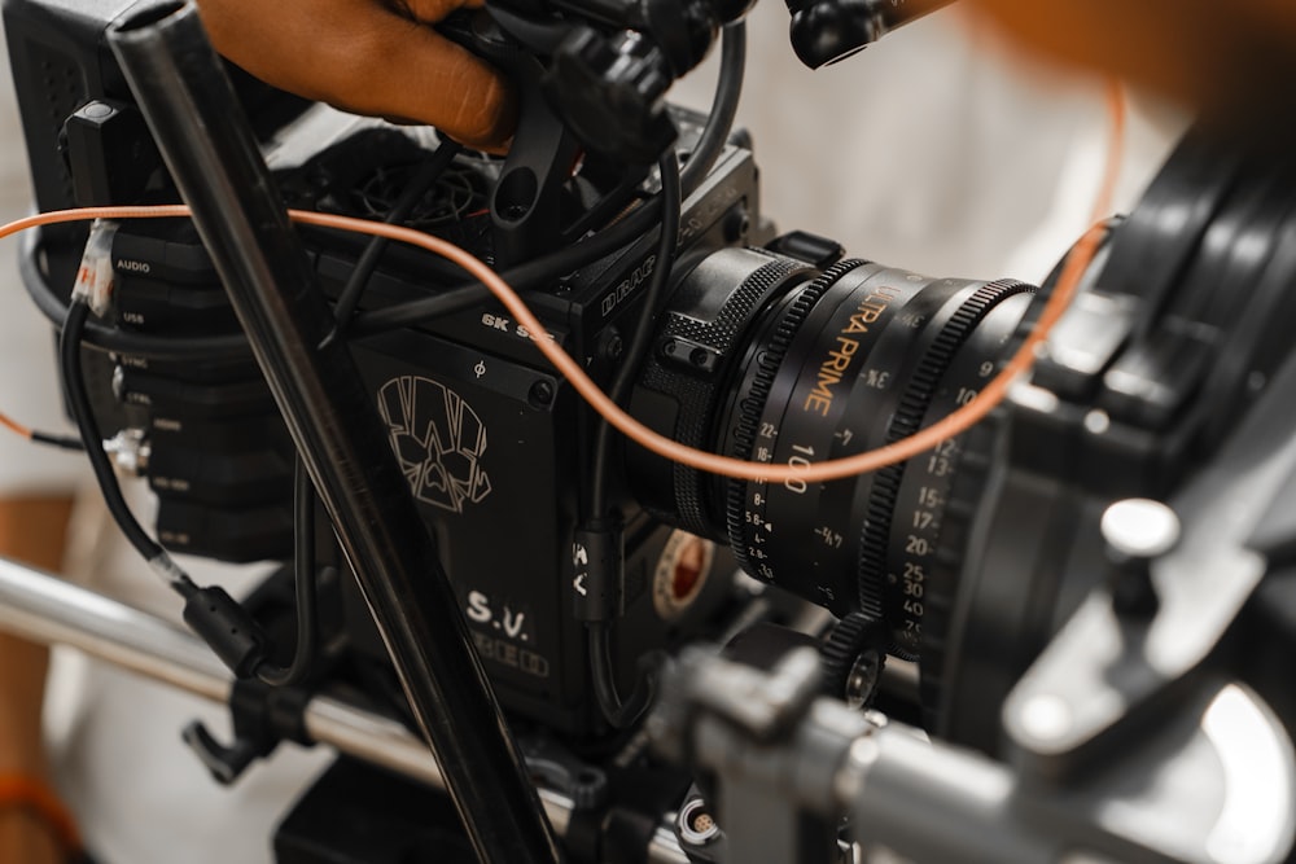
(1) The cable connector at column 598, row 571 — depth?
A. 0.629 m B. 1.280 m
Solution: A
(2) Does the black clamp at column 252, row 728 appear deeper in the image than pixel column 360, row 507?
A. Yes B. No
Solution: A
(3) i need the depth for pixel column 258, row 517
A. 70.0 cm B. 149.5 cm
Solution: A
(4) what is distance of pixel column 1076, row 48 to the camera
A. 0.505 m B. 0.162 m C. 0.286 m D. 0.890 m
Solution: A
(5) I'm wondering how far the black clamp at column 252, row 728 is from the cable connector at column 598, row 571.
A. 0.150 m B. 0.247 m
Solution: A
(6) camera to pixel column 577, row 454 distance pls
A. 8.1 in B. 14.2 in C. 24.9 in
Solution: C
